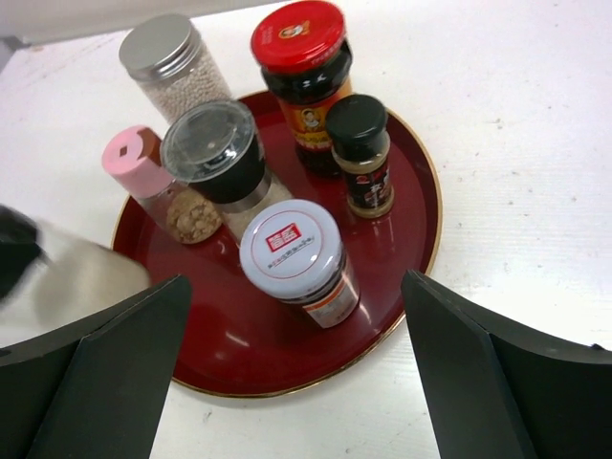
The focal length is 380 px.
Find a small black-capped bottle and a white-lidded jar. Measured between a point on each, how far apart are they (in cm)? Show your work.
Small black-capped bottle: pixel (356, 123), depth ≈ 24.0 cm
White-lidded jar: pixel (294, 257), depth ≈ 21.9 cm
Offset across the image ≈ 9.2 cm
Depth offset = 24.0 - 21.9 = 2.1 cm
Straight-line distance = √(offset across the image² + depth offset²) = √(9.2² + 2.1²) = 9.4 cm
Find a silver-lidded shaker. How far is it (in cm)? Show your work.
Pixel: (164, 54)
Edge pixels: (140, 86), (207, 49)
Apparent size = √((207 - 140)² + (86 - 49)²) = 77 px
Physical size ≈ 5.5 cm
Distance from the camera = focal length × physical size / apparent size = 380 × 5.5 / 77 = 27.1 cm
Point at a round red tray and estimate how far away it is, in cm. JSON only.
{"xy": [247, 348], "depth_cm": 30.1}
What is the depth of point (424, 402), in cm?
25.6
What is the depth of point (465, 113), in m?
0.35
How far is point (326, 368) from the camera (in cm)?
27.4
